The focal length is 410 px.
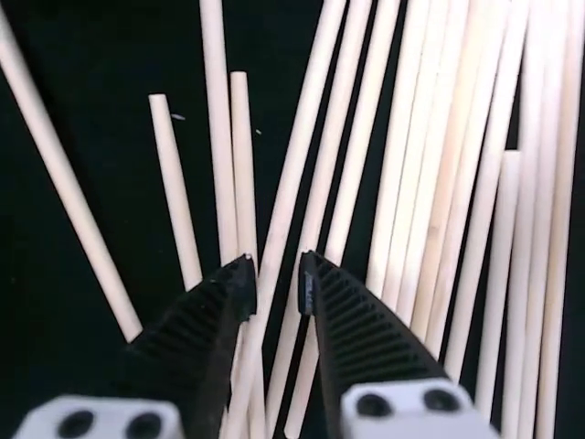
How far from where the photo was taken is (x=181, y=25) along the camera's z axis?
114mm

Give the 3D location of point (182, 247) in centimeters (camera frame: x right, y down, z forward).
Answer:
(-3.3, 1.0, 12.9)

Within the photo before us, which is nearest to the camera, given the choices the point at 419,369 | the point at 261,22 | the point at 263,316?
the point at 419,369

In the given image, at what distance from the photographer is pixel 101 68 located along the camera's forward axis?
117 mm

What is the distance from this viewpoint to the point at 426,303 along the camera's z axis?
0.451ft

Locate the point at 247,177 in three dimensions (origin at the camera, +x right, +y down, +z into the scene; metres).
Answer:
(-0.012, -0.011, 0.125)

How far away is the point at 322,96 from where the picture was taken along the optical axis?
12.1 centimetres

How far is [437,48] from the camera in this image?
0.118 m

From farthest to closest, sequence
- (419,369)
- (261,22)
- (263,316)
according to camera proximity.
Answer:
(263,316) > (261,22) > (419,369)

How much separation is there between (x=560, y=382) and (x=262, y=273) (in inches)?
4.60

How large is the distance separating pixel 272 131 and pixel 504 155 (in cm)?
7.0

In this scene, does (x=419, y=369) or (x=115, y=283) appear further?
(x=115, y=283)

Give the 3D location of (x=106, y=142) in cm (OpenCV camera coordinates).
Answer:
(-5.3, -2.1, 12.1)

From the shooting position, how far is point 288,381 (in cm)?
14.6

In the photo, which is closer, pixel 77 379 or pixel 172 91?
pixel 172 91

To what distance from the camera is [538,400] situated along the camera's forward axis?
15.1 centimetres

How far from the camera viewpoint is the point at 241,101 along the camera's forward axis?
0.393ft

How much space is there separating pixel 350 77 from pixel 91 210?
0.086m

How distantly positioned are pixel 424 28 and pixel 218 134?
6.5 cm

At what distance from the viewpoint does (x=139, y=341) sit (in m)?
0.094

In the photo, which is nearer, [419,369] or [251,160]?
[419,369]

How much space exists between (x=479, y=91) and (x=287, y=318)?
0.092 meters

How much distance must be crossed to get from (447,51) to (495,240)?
6.0 centimetres
